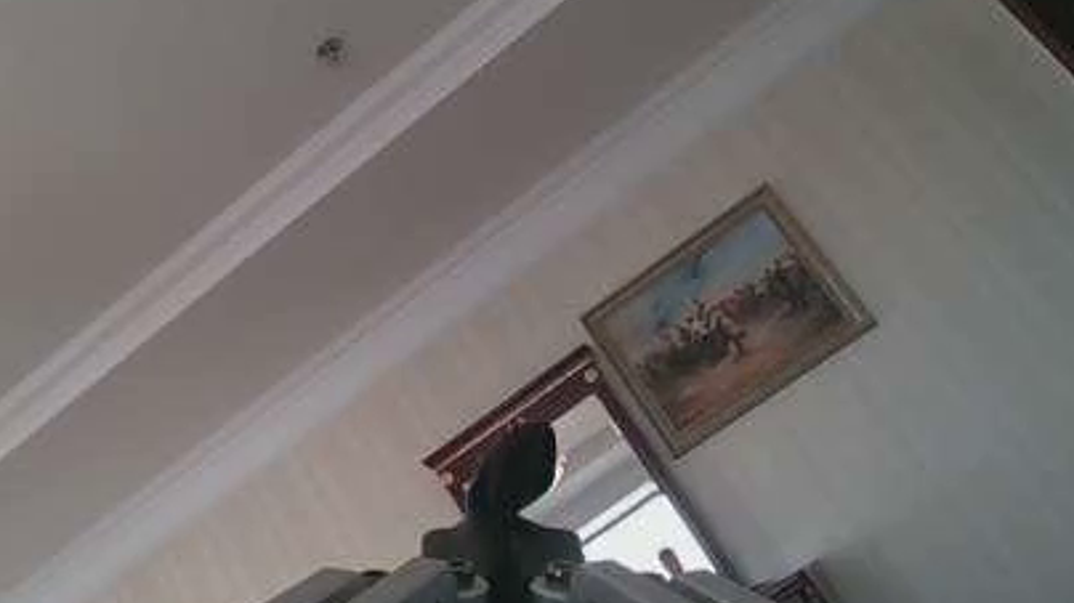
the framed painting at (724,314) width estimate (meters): 0.812
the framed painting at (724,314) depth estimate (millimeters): 3480
